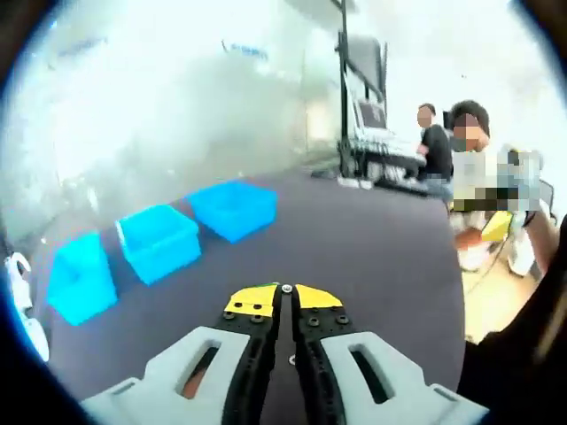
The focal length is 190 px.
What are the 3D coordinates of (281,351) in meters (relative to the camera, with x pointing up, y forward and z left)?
(-0.134, 0.132, 0.007)

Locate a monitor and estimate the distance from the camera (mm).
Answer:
[368, 111], 1171 mm

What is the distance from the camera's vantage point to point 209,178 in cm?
61.0

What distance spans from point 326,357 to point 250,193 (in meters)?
0.370

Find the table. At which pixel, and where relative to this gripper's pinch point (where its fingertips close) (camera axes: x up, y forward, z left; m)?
(381, 257), offset (-0.031, 0.130, -0.143)

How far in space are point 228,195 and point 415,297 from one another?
422 mm

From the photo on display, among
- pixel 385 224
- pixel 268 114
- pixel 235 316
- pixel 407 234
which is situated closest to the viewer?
pixel 235 316

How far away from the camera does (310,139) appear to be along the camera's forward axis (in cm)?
105.5

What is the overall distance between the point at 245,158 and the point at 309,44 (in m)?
0.837

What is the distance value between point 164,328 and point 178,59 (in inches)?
25.96

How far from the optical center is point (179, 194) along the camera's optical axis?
53.0 centimetres

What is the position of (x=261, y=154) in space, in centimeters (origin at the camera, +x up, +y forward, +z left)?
(21.3, 78.5, 11.6)

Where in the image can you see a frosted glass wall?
[159,115]

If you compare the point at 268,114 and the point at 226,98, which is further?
the point at 268,114

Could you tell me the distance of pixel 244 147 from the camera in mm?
702

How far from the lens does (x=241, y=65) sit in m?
0.565

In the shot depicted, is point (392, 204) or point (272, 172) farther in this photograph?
point (272, 172)

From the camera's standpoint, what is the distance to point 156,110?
39.1cm

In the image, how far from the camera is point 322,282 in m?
0.217

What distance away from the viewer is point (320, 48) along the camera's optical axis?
911 millimetres
